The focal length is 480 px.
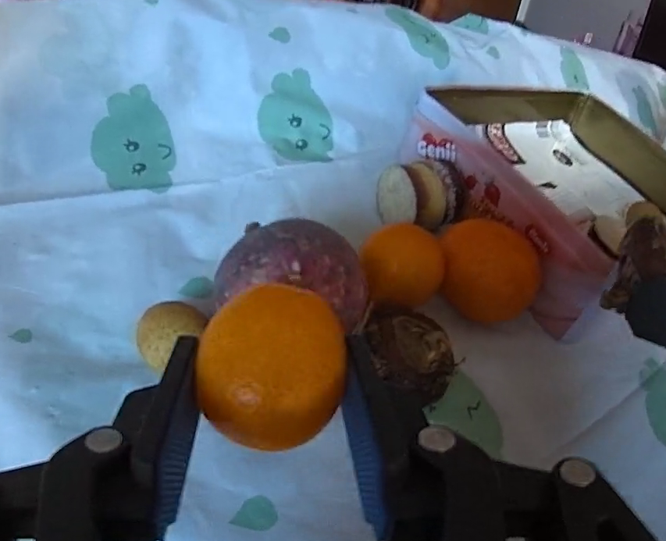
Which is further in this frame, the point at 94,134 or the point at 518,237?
the point at 94,134

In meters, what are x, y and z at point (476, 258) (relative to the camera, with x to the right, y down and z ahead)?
(0.057, -0.004, 0.182)

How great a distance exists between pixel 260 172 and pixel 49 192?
108 mm

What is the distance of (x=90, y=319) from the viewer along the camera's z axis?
0.523 ft

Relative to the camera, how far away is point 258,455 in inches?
5.50

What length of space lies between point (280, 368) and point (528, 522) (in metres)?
0.06

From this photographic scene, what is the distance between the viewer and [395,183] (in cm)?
22.0

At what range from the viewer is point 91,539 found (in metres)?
0.05

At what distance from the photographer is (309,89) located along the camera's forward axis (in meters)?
0.27

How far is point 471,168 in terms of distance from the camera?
0.23 metres

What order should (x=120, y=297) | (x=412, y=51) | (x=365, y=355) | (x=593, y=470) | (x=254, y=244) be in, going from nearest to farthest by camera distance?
(x=593, y=470)
(x=365, y=355)
(x=254, y=244)
(x=120, y=297)
(x=412, y=51)

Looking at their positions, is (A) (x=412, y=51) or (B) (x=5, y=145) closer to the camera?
(B) (x=5, y=145)

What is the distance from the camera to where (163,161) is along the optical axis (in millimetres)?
230

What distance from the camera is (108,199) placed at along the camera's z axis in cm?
20.4

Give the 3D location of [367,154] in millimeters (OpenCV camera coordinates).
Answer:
(21, -67, 273)

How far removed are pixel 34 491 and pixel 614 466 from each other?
0.638ft

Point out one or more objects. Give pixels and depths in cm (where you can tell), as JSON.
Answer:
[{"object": "purple fruit", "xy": [291, 266], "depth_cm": 13.7}, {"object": "cut cake roll", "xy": [420, 192], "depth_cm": 21.2}, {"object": "orange", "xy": [271, 368], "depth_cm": 9.8}, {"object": "small yellow fruit", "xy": [165, 332]}]

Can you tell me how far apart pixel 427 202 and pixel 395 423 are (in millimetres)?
142
